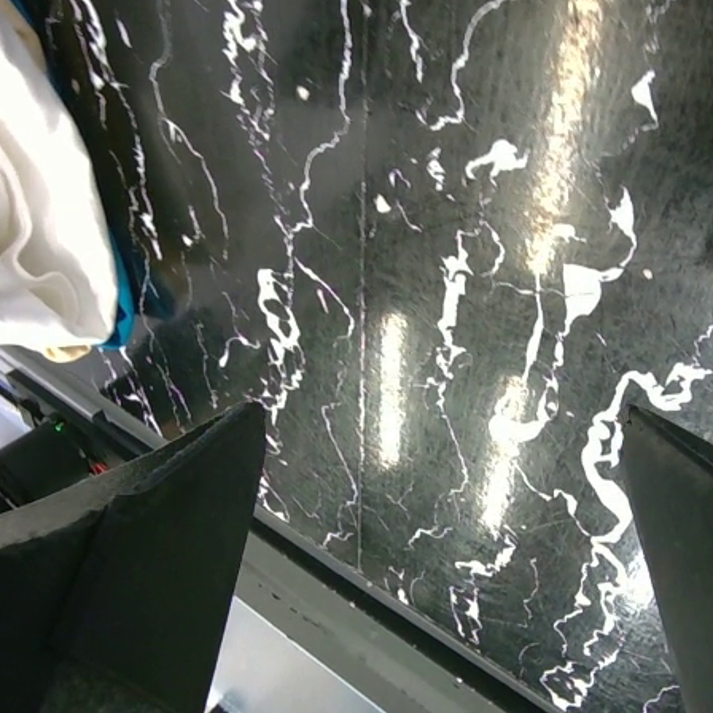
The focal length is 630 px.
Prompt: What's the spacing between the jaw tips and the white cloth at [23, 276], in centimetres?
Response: I'd put it at 27 centimetres.

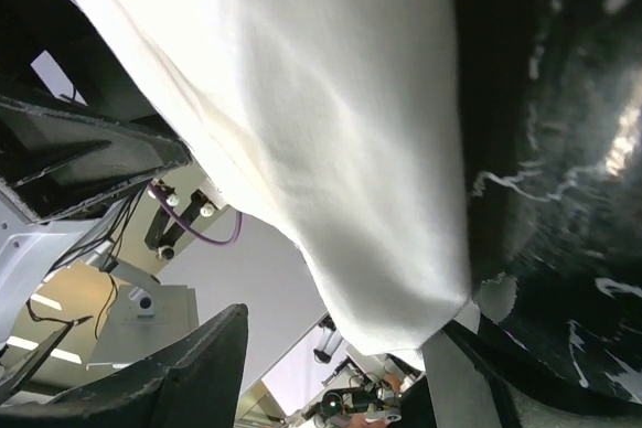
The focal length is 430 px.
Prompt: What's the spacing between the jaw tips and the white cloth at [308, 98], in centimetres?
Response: I'd put it at 9 centimetres.

